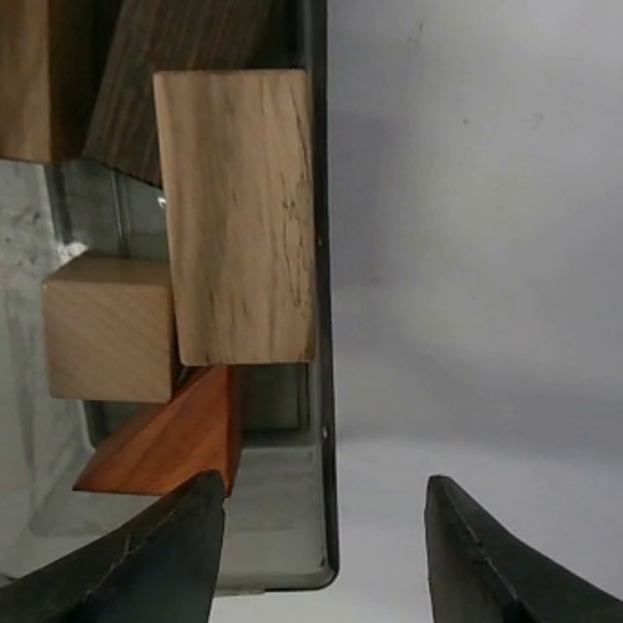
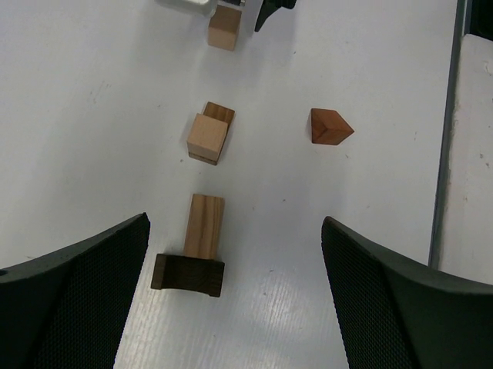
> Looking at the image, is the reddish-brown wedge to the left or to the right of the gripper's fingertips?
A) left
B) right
B
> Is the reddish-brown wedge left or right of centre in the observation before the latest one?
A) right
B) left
B
